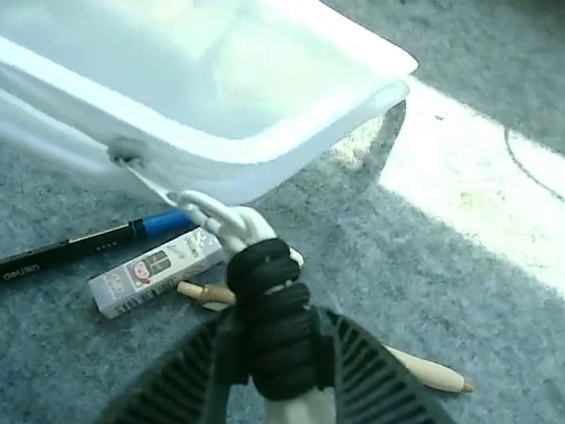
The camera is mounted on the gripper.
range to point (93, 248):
244 mm
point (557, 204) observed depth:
274 mm
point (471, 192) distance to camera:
274 mm
